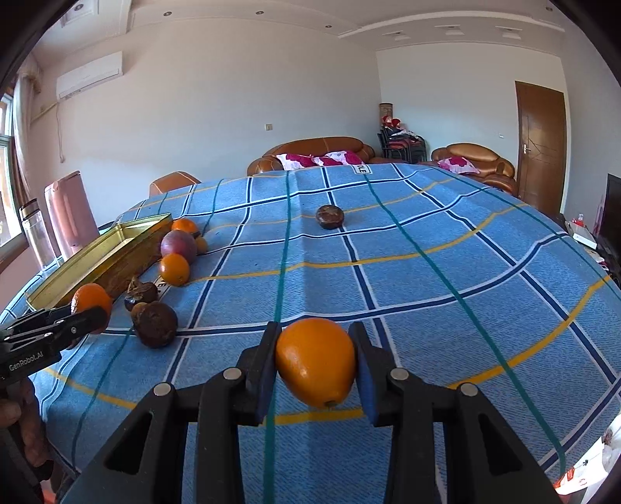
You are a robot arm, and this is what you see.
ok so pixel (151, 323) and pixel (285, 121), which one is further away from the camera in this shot Pixel (285, 121)
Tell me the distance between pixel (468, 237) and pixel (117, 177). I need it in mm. ~2819 millimetres
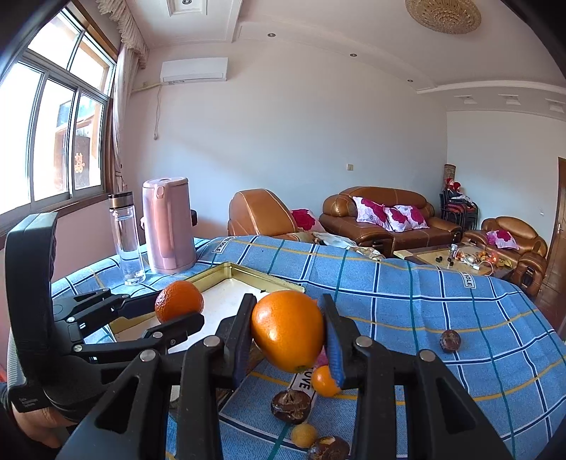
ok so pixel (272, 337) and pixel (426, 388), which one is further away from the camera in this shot Pixel (272, 337)
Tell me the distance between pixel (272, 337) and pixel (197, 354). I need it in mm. ~33 millimetres
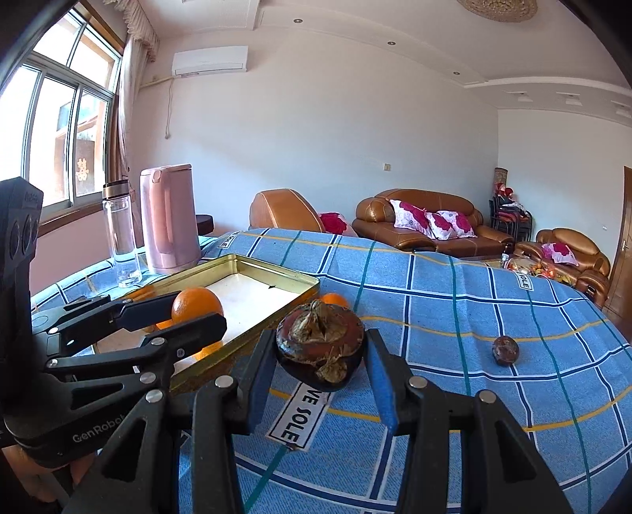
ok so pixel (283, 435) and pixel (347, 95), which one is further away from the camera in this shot Pixel (347, 95)
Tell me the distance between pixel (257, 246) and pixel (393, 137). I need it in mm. ~2872 millimetres
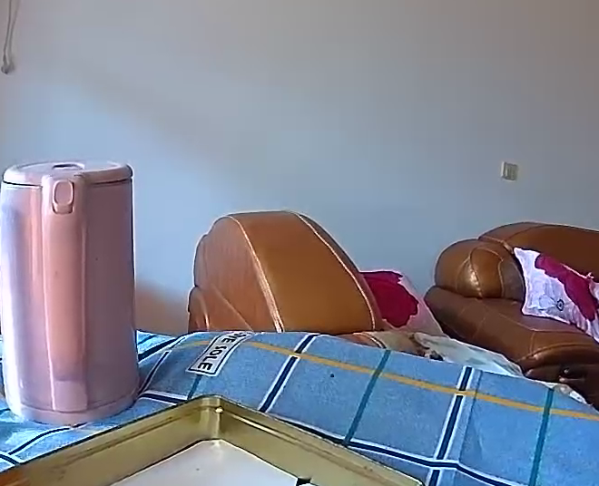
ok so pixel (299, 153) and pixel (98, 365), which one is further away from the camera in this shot Pixel (299, 153)
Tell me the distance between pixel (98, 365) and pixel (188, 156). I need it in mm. ~2151 millimetres
